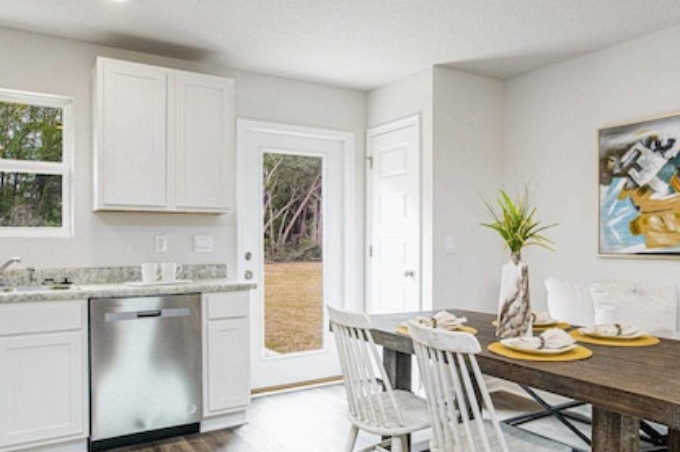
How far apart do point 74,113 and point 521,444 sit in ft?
11.1

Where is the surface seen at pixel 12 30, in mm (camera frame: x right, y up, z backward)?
(-1985, 1188, -3691)

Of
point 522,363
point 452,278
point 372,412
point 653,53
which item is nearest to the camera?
point 522,363

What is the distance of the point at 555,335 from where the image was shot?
212 centimetres

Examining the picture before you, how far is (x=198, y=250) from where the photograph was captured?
423 cm

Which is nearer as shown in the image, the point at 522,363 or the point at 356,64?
the point at 522,363

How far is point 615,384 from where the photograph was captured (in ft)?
5.34

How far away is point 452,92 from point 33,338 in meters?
3.16

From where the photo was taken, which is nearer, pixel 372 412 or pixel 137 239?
pixel 372 412

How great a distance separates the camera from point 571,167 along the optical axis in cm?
395

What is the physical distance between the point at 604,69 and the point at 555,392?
2.73m

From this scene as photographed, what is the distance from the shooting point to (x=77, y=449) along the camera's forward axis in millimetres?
3322

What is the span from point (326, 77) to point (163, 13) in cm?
149

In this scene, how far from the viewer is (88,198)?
152 inches

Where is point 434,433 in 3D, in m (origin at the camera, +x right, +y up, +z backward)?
(0.34, -0.75, -2.01)

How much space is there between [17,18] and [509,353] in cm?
334

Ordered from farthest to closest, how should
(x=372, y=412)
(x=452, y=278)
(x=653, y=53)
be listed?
(x=452, y=278)
(x=653, y=53)
(x=372, y=412)

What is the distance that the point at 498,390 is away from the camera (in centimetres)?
435

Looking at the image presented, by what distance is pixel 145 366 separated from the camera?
3452mm

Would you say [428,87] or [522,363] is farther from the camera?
[428,87]

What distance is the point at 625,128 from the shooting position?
3.55 meters

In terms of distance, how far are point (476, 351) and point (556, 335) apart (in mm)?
547

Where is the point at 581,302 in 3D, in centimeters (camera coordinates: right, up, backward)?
(159, -50, -360)
